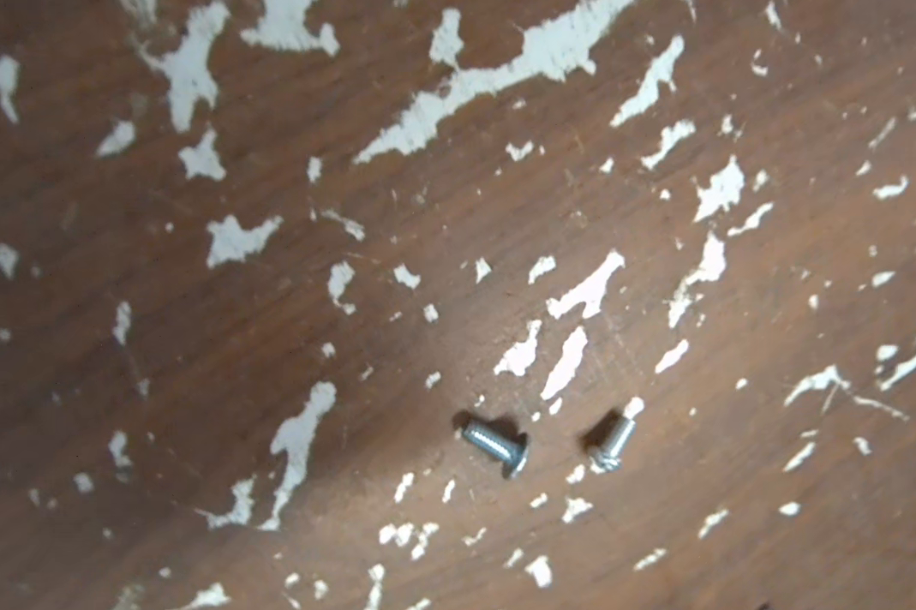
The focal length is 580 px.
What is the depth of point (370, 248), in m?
0.122
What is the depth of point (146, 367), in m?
0.115
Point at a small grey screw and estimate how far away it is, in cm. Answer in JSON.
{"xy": [508, 451], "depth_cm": 13.7}
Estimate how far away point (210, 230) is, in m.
0.112
